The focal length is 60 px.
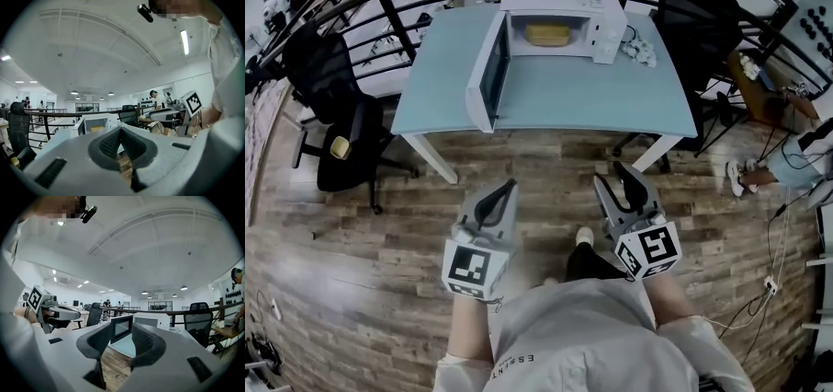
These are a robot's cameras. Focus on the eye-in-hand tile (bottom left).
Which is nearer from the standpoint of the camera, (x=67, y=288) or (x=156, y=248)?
(x=156, y=248)

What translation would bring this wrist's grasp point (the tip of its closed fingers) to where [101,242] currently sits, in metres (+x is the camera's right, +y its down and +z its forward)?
(-0.763, -2.074, 1.634)

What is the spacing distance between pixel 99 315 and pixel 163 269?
14.315 feet

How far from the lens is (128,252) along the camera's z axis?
2.407 metres

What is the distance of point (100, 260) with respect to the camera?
2.725 meters

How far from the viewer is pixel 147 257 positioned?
102.75 inches

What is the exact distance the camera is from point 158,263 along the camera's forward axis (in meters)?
2.827

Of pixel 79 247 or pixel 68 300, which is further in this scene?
pixel 68 300

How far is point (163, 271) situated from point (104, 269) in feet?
12.827

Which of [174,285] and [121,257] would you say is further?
[174,285]

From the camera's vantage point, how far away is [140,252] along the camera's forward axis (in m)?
2.411

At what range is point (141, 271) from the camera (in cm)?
368.4

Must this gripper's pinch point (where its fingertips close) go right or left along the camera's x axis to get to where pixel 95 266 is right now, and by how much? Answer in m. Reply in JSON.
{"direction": "left", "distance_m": 1.312}

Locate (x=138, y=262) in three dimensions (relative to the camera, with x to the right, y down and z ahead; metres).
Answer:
(0.997, -1.847, 3.020)

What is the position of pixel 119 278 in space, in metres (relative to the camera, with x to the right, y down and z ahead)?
(-0.129, -1.141, 3.959)

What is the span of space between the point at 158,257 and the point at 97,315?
3.775 m

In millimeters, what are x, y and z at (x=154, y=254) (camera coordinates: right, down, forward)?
(1655, -2015, 2375)

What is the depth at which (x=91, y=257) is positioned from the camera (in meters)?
2.361

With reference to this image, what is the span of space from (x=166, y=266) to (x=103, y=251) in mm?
3718

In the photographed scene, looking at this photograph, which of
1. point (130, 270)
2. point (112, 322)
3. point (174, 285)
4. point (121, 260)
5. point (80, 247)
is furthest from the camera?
point (174, 285)

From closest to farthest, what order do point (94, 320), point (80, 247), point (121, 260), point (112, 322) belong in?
1. point (112, 322)
2. point (94, 320)
3. point (80, 247)
4. point (121, 260)

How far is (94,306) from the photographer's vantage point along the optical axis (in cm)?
144.3

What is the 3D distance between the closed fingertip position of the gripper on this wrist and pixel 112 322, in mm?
388

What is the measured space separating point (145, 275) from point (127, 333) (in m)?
4.308

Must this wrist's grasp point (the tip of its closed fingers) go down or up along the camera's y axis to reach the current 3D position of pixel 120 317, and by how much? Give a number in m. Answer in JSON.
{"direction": "down", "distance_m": 0.167}

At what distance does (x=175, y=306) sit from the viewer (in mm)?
4372

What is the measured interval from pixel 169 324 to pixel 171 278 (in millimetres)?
5122
